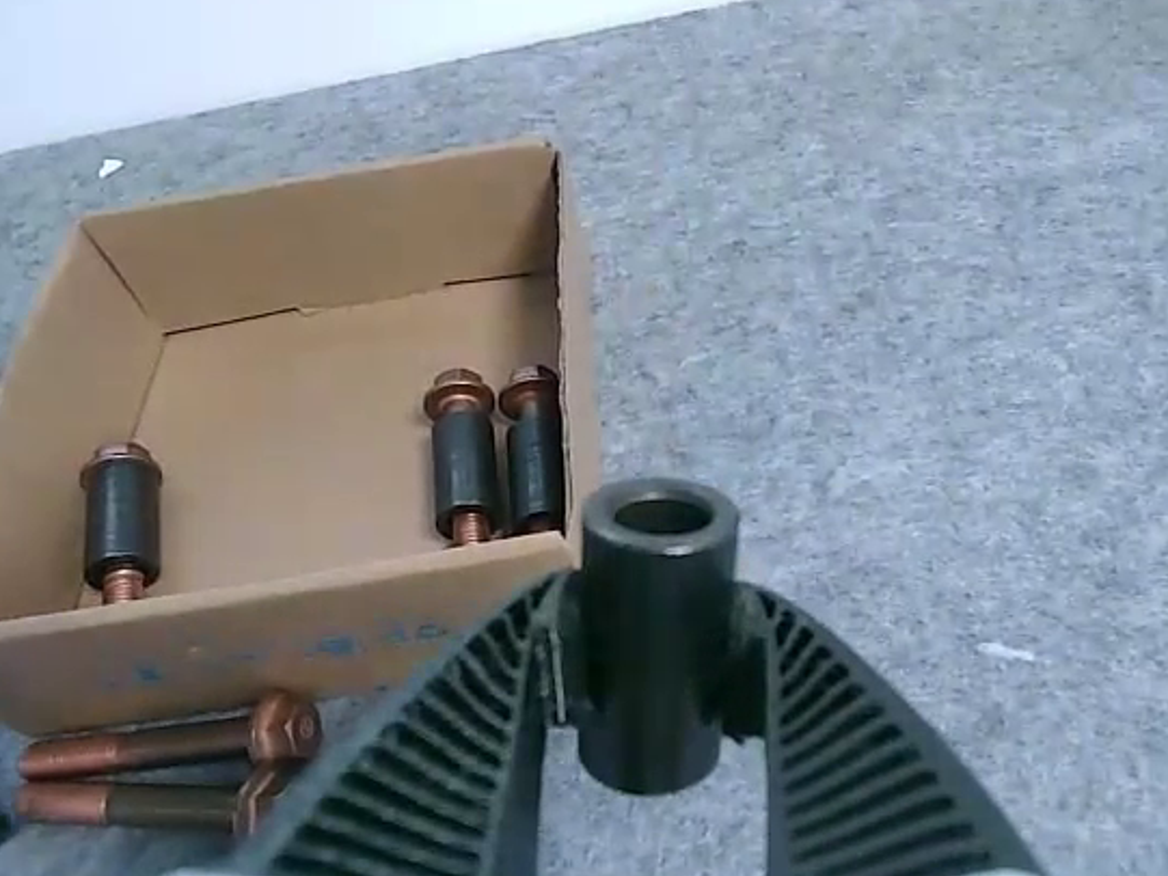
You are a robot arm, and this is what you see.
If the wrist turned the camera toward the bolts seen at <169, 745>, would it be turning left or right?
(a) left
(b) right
(a) left
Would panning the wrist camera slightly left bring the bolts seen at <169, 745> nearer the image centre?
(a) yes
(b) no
(a) yes
